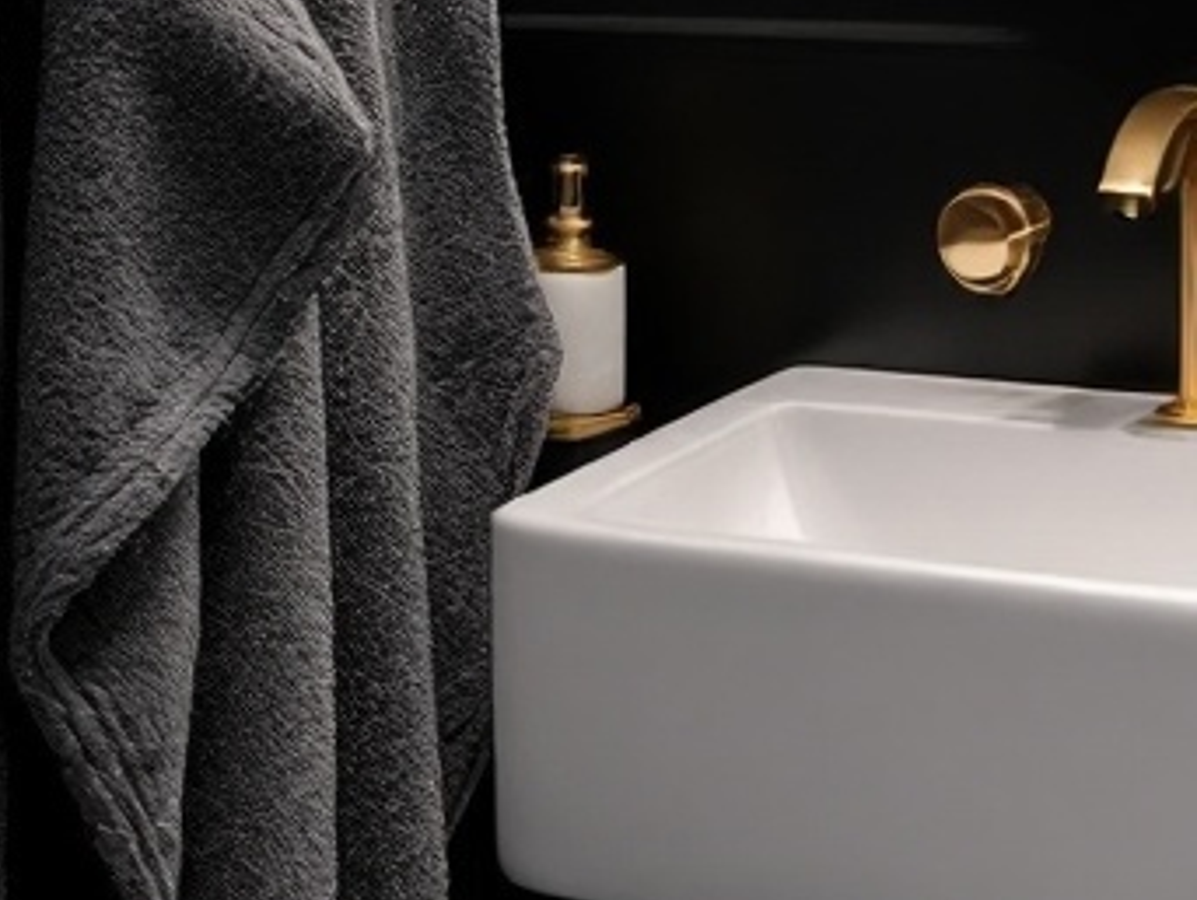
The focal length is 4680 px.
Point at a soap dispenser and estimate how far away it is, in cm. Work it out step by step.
Location: (586, 316)
Edge pixels: (568, 159), (593, 442)
Size in the image = √((593 - 568)² + (442 - 159)²) = 284 px
Physical size ≈ 17.6 cm
Distance from the camera = focal length × physical size / size in the image = 4680 × 17.6 / 284 = 290.0 cm
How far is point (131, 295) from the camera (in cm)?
225.7
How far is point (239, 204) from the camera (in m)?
2.288
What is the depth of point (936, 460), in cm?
275.7
